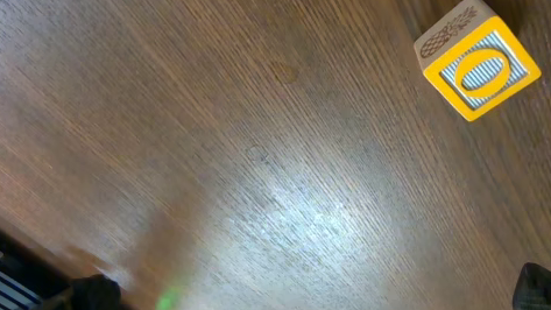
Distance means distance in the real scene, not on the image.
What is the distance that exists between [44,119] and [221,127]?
4.09 inches

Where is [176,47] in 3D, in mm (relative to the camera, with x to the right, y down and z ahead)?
(-46, -50, 180)

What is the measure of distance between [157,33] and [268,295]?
20.2 cm

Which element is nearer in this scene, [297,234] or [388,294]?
[297,234]

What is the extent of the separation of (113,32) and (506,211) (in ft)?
0.730

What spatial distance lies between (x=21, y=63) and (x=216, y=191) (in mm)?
120

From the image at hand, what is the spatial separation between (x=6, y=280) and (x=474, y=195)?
1.115ft

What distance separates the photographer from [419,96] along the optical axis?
17.1 cm

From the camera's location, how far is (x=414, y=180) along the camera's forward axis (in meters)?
0.199

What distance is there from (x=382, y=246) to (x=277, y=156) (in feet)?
0.299

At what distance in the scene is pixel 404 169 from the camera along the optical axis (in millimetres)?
196

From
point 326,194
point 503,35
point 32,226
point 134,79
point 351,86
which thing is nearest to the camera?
point 503,35

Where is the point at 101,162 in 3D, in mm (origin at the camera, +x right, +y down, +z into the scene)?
(-103, 5, 234)

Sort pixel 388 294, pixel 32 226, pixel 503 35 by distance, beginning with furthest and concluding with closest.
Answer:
pixel 32 226
pixel 388 294
pixel 503 35

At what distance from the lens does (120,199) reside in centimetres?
25.2

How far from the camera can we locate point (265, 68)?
0.583ft

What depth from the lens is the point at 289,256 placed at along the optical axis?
256mm

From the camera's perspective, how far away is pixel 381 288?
259 millimetres

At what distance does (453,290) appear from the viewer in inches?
9.73

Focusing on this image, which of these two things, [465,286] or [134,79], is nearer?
[134,79]

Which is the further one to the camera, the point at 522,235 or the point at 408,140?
the point at 522,235

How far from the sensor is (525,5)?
140 millimetres

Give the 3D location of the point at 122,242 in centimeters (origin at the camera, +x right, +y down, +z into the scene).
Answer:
(-10.9, 6.3, 28.0)
